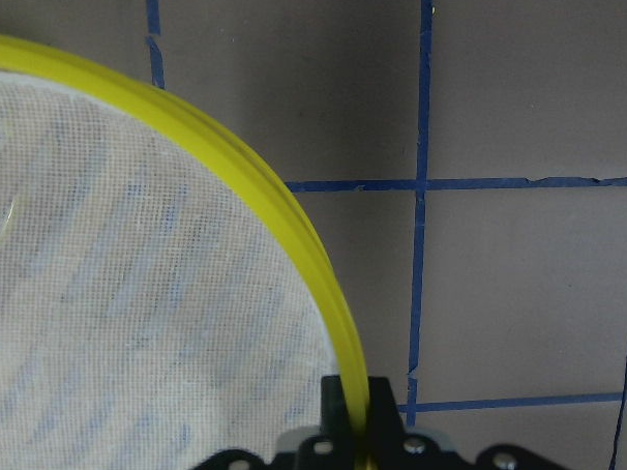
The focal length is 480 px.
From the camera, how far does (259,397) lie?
159mm

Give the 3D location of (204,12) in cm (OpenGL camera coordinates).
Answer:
(-9.3, 18.9, -41.1)

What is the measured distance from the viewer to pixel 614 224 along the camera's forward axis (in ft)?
1.56

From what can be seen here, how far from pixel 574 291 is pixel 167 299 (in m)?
0.46

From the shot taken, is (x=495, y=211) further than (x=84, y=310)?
Yes

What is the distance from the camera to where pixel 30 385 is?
0.16 metres

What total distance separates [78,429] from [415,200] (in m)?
0.36

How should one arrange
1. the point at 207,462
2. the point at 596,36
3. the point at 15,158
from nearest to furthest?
the point at 207,462, the point at 15,158, the point at 596,36

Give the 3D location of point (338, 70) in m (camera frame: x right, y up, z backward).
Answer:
(0.023, 0.146, -0.427)

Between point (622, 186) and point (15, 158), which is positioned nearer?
point (15, 158)

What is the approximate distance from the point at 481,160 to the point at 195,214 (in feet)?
1.22

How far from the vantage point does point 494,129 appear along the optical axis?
0.45 m

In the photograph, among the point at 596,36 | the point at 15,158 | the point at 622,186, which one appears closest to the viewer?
the point at 15,158

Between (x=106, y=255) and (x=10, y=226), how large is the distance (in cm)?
2.9

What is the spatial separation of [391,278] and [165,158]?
36.5cm

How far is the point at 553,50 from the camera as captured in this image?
434 millimetres

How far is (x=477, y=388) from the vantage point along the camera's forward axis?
50.9cm

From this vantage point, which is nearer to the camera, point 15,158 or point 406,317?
point 15,158

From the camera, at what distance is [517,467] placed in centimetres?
10.2

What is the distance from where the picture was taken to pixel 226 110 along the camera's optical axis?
43.0cm

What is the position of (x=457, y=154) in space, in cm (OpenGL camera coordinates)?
(13.6, 7.5, -45.1)

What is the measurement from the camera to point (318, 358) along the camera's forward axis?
0.15 m

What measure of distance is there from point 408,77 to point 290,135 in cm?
11.8
